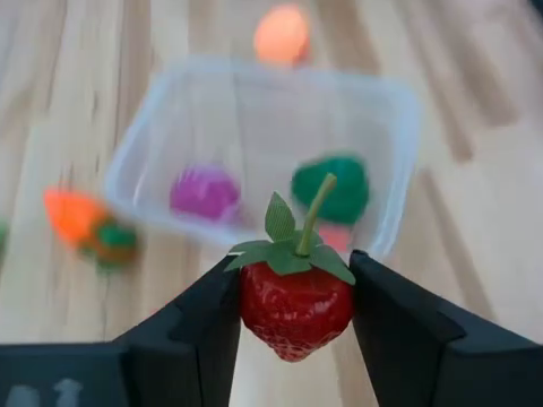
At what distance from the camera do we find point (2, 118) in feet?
1.23

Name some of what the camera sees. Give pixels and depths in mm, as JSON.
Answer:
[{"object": "red strawberry", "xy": [296, 304], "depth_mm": 90}, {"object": "tupperware", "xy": [267, 147], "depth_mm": 311}]

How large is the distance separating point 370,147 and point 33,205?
0.982 ft

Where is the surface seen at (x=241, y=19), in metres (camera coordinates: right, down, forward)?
(-0.032, -0.192, 0.383)

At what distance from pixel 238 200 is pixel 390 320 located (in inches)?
7.31

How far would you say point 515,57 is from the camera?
0.31 m

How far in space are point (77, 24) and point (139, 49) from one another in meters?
0.10

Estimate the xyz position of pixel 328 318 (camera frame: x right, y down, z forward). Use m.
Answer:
(0.014, 0.029, 0.091)

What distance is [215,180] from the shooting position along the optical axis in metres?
0.25

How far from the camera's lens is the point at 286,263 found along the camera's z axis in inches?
3.96

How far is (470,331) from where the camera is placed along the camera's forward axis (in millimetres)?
62

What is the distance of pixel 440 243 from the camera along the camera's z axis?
25.8 cm

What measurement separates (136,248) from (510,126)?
30.9 cm

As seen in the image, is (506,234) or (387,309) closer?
(387,309)

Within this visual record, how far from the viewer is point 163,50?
38.2cm

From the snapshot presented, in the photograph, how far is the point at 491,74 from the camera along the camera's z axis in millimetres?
310

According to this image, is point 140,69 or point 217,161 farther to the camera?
point 140,69

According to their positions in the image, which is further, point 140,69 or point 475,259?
point 140,69
